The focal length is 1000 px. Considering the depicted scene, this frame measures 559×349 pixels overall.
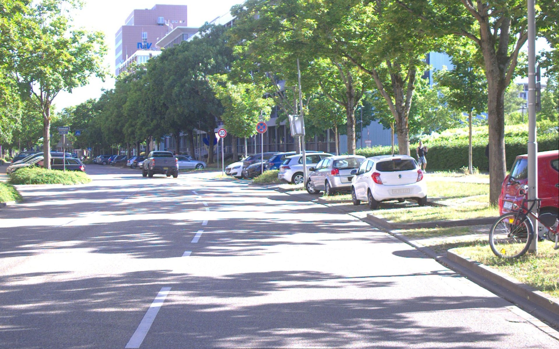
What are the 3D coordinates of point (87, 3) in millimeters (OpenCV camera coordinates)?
(-11011, -9670, 57768)

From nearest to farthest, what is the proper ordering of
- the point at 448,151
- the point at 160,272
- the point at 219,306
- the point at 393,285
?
the point at 219,306 → the point at 393,285 → the point at 160,272 → the point at 448,151

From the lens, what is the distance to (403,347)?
26.9 ft

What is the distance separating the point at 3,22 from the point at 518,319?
105 feet

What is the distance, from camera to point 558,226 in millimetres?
13371

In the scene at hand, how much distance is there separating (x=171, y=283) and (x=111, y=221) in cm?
1278

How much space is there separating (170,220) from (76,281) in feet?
37.8

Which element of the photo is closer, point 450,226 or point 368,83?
point 450,226

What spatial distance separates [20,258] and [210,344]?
26.5 ft

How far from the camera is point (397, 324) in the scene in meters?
9.20

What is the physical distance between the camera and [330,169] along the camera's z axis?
122 feet

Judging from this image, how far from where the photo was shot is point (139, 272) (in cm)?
1301

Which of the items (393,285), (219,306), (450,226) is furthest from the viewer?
(450,226)

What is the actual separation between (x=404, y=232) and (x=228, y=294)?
30.3ft

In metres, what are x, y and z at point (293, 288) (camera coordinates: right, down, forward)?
(0.18, 1.35, 11.57)

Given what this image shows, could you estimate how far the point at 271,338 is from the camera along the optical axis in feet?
28.0

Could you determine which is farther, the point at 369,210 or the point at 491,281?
the point at 369,210

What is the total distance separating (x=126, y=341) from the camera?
27.3ft

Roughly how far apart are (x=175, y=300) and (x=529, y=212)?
529 cm

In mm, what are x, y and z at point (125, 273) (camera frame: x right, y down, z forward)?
(-1984, 1329, 13037)

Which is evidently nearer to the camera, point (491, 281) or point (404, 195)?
point (491, 281)

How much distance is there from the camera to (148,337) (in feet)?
27.7

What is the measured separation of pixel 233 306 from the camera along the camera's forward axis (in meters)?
10.1
